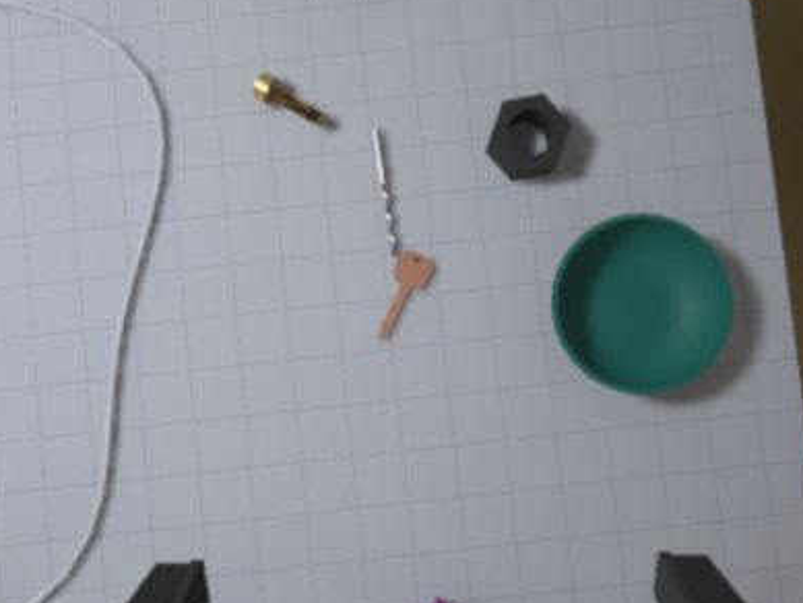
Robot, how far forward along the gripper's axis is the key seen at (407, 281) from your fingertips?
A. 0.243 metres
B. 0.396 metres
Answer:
A
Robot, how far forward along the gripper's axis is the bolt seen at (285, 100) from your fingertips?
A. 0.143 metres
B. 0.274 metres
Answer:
B
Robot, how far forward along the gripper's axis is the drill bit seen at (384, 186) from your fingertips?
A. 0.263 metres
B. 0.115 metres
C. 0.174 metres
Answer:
A
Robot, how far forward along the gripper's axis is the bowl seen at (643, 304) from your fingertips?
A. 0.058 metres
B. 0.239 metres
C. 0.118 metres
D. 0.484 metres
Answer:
B
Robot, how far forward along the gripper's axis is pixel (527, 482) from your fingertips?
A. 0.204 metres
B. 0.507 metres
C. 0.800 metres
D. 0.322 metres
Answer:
A
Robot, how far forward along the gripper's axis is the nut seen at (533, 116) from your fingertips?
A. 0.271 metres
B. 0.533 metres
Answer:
A
